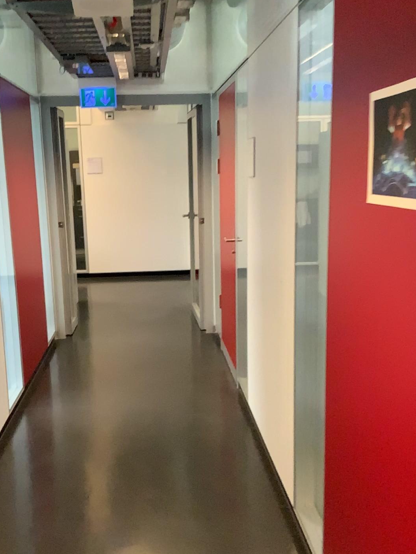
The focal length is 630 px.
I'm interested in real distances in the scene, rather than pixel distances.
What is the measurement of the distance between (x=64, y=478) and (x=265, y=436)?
1.05 m

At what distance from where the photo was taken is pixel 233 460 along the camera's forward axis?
3388 millimetres

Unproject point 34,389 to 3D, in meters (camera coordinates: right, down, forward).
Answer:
(-1.24, 0.81, 4.44)

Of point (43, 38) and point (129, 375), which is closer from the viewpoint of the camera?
point (43, 38)

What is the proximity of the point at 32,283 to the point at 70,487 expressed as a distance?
6.15ft

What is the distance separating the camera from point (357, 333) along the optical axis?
1.84 metres

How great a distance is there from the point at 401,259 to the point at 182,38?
3.58m

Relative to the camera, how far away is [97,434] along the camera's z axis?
373cm

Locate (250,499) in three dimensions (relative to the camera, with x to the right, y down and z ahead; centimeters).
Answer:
(20, 106, 301)

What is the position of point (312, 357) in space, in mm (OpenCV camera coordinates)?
(413, 318, 2504)

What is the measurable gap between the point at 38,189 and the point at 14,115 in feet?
2.43

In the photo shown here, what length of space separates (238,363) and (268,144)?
6.28 ft

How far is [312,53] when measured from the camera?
2.40 metres

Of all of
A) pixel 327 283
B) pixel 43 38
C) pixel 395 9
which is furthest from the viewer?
pixel 43 38

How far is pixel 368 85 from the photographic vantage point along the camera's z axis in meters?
1.65

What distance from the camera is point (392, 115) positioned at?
61.2 inches

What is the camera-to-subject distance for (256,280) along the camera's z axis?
329cm

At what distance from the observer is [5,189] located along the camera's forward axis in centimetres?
396

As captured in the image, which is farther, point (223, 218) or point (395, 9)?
point (223, 218)

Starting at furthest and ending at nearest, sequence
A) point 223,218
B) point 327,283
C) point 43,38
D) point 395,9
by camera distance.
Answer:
point 223,218 > point 43,38 > point 327,283 > point 395,9

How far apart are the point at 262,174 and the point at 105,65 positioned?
218 cm

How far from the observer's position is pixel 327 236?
1998 millimetres
